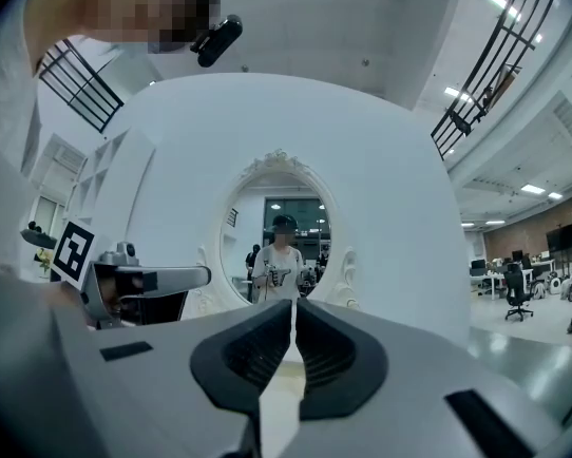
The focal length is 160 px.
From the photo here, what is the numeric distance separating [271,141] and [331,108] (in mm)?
426

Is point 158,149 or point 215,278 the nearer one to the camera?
point 215,278

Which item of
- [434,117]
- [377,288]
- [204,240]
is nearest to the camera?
[377,288]

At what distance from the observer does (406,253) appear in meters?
0.519

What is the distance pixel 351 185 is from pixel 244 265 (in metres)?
0.555

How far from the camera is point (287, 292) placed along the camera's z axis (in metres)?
0.604

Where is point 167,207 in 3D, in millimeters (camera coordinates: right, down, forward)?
(-593, -102, 703)

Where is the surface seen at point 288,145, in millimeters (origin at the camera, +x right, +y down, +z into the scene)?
(8, -391, 691)

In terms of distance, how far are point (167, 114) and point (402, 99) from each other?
4.796m

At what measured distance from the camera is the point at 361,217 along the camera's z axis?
0.570 metres

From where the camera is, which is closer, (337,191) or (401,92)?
(337,191)

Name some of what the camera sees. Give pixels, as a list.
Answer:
- mirror (282, 246)

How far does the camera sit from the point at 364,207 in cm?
58.0

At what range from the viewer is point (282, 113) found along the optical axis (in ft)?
2.514

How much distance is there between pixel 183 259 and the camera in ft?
2.078

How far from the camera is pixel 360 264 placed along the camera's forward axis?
0.529 meters

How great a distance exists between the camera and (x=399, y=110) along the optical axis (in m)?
0.724

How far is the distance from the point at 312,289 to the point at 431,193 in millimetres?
697
